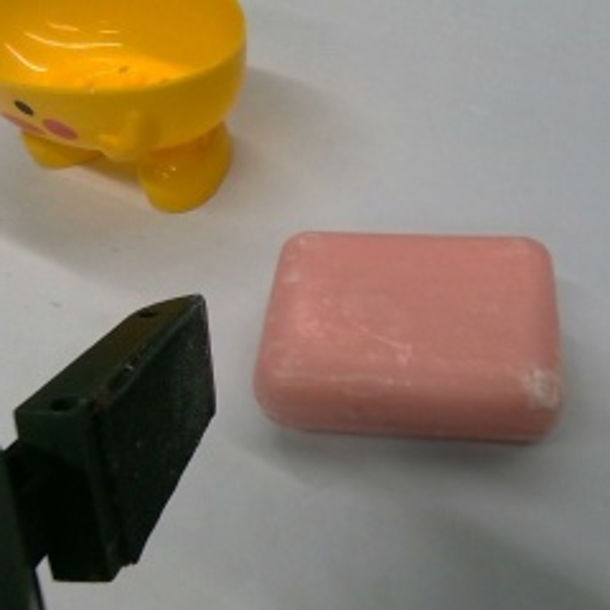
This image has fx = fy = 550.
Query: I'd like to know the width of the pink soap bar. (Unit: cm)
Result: The width across the pink soap bar works out to 5.2 centimeters.
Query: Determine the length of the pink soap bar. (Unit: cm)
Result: The actual length of the pink soap bar is close to 7.4 centimeters.
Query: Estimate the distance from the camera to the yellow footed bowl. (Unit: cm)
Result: The camera sees the yellow footed bowl at a depth of 21.2 centimeters.
